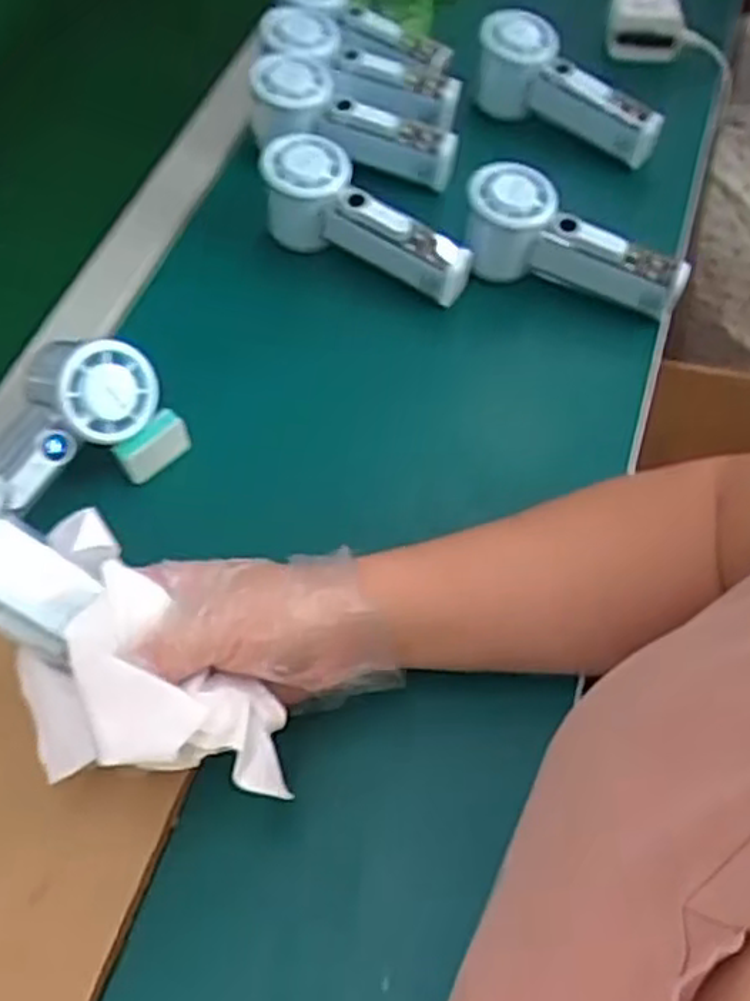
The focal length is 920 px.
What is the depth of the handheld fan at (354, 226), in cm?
63.3
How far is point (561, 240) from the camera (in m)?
0.596
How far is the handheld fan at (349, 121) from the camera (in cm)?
68.1
